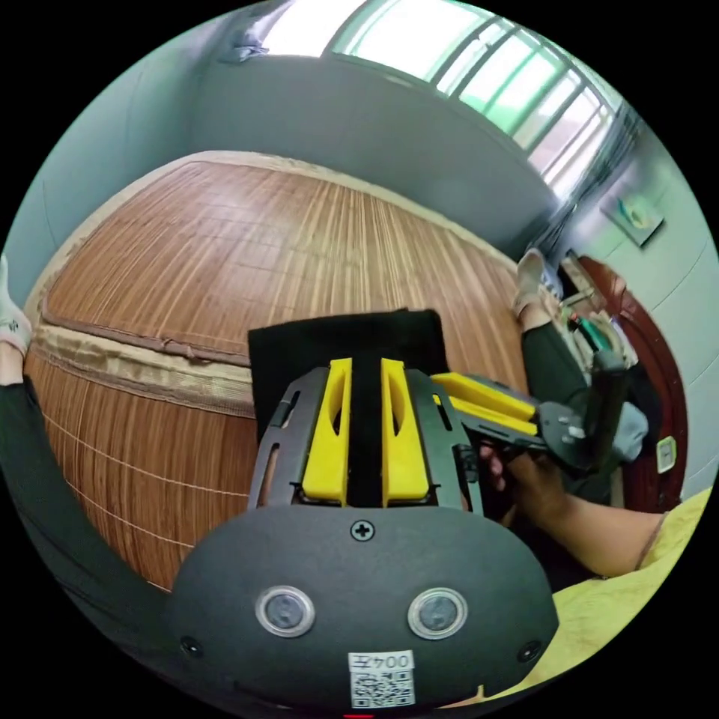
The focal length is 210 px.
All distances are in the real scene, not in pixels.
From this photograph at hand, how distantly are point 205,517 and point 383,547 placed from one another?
222mm

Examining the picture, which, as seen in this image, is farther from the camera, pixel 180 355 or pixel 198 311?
pixel 198 311

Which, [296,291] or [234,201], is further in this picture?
[234,201]

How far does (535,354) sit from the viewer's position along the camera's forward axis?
494 millimetres

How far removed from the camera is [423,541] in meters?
0.042

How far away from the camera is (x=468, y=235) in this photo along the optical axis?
2.743 ft

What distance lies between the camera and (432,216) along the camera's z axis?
0.769m

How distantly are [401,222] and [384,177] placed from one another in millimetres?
976

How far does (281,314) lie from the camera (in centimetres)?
28.2

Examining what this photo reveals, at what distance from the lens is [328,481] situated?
63 mm

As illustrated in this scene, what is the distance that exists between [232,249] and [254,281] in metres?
0.098

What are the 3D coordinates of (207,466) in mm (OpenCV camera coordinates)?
(-157, 103, 166)

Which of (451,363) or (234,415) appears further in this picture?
(451,363)

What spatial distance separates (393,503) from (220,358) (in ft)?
0.814

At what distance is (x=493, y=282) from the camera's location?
0.686 meters

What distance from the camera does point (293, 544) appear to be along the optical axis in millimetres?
41

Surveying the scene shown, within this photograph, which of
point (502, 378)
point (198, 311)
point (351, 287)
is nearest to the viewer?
point (198, 311)

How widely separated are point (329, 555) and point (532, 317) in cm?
83.3

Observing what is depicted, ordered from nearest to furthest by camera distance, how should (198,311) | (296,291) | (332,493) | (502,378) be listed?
(332,493)
(198,311)
(296,291)
(502,378)

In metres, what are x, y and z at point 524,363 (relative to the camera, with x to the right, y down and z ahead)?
(0.473, -0.007, 0.503)

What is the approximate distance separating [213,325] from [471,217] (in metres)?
2.012

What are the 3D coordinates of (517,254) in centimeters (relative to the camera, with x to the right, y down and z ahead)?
(159.7, -114.0, 162.7)

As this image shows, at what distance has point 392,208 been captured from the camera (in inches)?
25.08
